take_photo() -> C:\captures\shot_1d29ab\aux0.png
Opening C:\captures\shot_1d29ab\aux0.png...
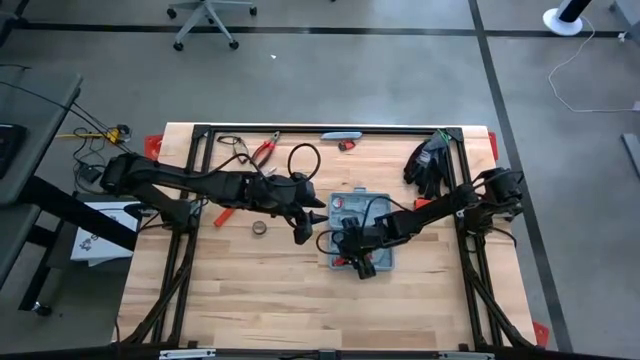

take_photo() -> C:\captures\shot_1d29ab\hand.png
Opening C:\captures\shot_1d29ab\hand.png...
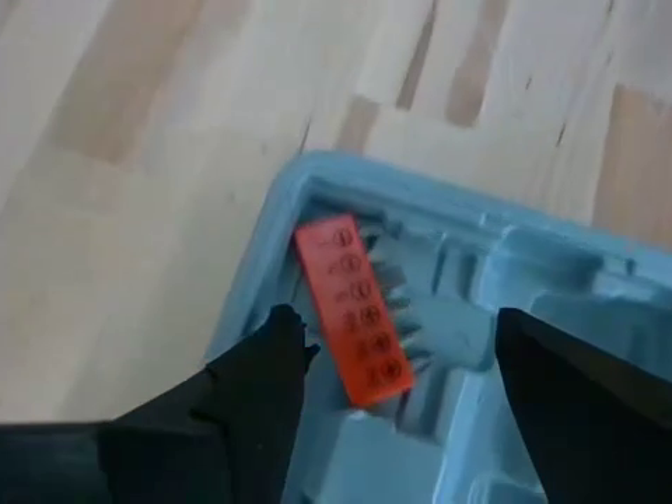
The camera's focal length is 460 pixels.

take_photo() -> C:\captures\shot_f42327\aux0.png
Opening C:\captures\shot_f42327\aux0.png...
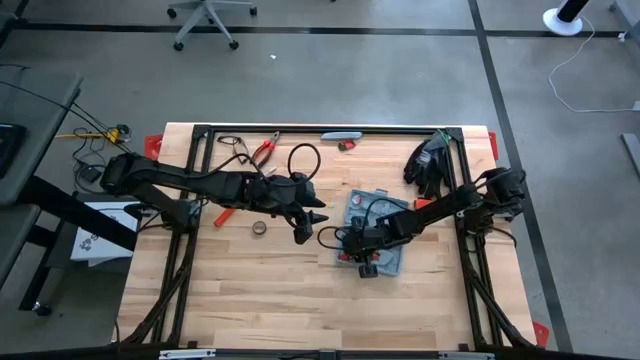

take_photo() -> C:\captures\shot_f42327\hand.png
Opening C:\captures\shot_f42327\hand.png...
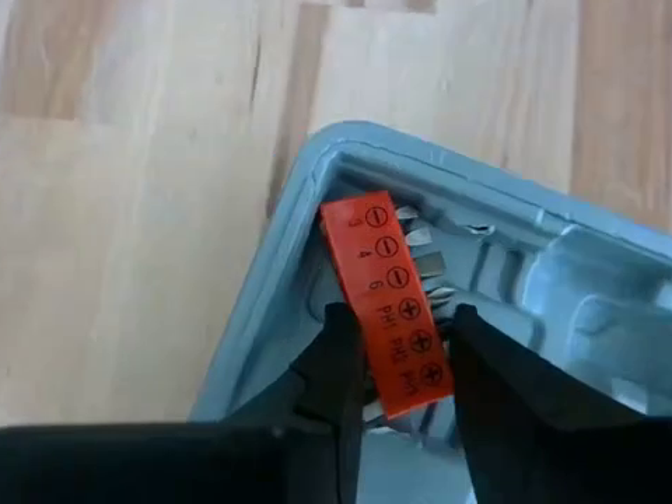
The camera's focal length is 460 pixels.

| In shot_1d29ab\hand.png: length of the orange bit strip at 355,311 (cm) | 5.2 |
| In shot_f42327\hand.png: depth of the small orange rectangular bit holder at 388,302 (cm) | 9.9 |
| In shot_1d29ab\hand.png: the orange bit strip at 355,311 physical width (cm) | 1.9 |
